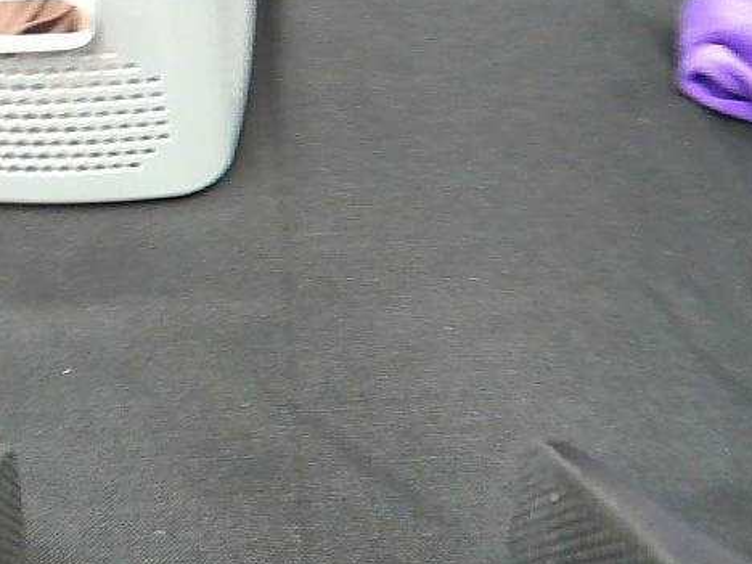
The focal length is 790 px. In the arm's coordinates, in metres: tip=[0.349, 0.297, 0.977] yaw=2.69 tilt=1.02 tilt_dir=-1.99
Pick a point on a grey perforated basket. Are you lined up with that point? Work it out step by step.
Grey perforated basket: pixel (45, 102)
Spot straight below the gripper: below the picture
Gap right in the picture ≈ -0.126 m
Gap up in the picture ≈ 0.301 m
Picture right, in the arm's axes = (cos(yaw), sin(yaw)) = (cos(2.69), sin(2.69)) = (-0.900, 0.436)
Picture up, in the arm's axes = (-sin(yaw), cos(yaw)) = (-0.436, -0.900)
Move = gap right × picture right + gap up × picture up = -0.126 × (-0.900, 0.436) + 0.301 × (-0.436, -0.900) = (-0.018, -0.326) m
Goal = tip + move = (0.349, 0.297) + (-0.018, -0.326) = (0.331, -0.029) m
Length of the move = √((-0.018)² + (-0.326)²) = 0.326 m
Lined up (within 0.02 m)? 0.326 ≥ 0.02, so no
